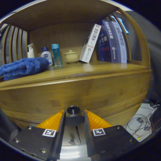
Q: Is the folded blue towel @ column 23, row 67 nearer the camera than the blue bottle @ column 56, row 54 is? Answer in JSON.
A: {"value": true}
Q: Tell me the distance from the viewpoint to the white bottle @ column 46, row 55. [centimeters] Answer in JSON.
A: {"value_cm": 36.3}
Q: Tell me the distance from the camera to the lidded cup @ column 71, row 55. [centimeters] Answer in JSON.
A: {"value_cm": 34.9}
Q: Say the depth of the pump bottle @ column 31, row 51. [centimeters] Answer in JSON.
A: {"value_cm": 32.4}
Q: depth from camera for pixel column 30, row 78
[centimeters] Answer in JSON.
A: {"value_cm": 13.5}
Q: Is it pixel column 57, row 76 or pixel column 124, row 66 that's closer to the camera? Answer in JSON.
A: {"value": "pixel column 57, row 76"}
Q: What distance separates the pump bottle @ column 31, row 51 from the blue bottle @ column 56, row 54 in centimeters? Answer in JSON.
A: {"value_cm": 16.0}
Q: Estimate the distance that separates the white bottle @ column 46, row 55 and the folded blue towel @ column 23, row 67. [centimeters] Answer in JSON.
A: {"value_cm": 23.7}
